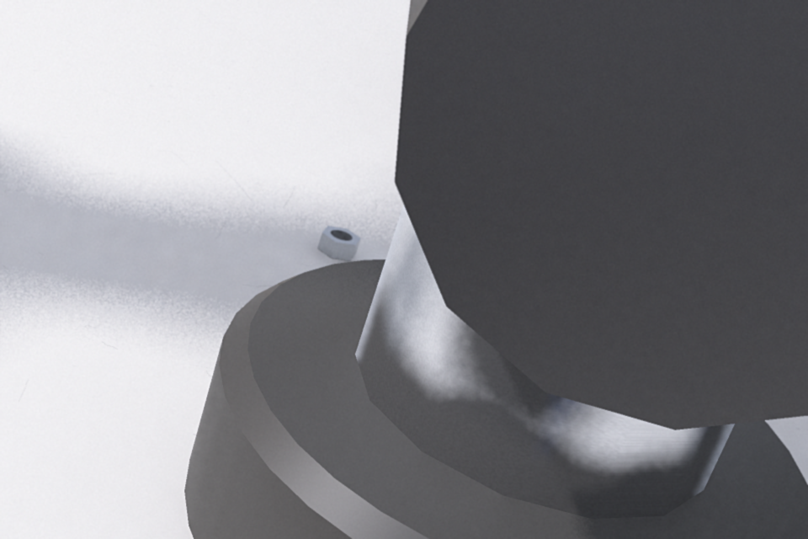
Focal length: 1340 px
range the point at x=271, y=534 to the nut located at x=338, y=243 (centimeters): 15.3
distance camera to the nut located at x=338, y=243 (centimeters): 35.2
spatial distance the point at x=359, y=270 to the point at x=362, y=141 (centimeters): 18.0
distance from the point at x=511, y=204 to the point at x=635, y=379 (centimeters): 3.2
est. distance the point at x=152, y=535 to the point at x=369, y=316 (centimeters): 5.4
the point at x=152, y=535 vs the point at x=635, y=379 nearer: point at x=635, y=379
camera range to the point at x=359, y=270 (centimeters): 26.9
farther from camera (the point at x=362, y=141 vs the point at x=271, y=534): point at x=362, y=141
